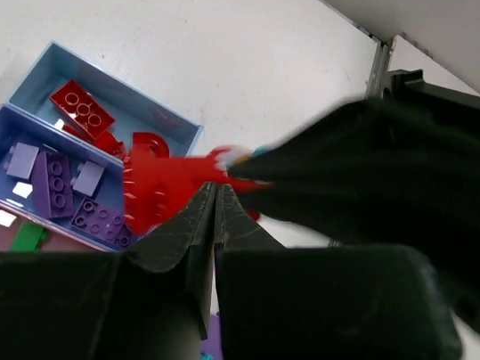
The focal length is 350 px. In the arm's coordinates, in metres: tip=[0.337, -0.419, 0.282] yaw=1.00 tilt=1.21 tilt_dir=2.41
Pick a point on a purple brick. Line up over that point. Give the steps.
Purple brick: at (52, 195)
Where the gripper would land: (132, 228)
Gap right in the picture ~ -0.080 m
Gap up in the picture ~ 0.027 m
Picture right, in the arm's axes = (cos(yaw), sin(yaw)) = (cos(1.00), sin(1.00)) = (0.540, 0.841)
Picture up, in the arm's axes = (-sin(yaw), cos(yaw)) = (-0.841, 0.540)
Move = gap right * picture right + gap up * picture up = -0.080 * (0.540, 0.841) + 0.027 * (-0.841, 0.540) = (-0.066, -0.053) m
Goal = tip + move = (0.337, -0.419) + (-0.066, -0.053) = (0.271, -0.472) m
Distance to move = sqrt((-0.066)**2 + (-0.053)**2) = 0.085 m
Lined up before the move (within 0.02 m)? 0.085 >= 0.02, so no
